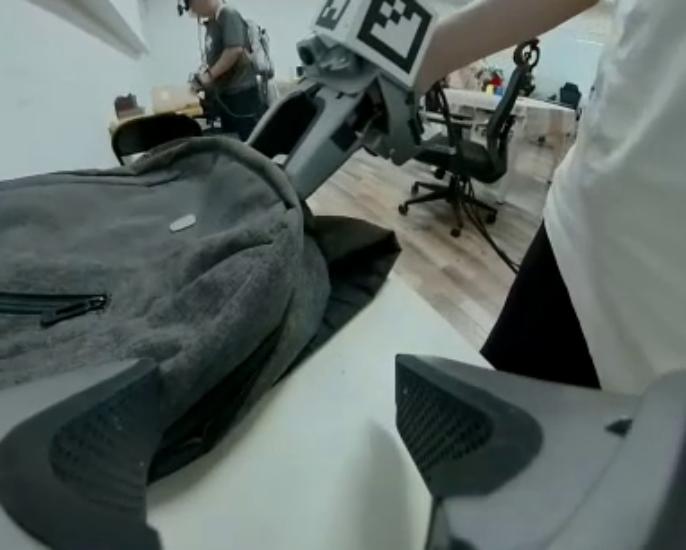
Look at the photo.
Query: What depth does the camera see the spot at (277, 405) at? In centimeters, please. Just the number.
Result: 12.9
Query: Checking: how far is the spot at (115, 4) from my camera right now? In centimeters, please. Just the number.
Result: 79.1
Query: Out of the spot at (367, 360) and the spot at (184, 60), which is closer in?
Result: spot at (367, 360)
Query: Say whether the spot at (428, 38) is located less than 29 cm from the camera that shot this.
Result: yes
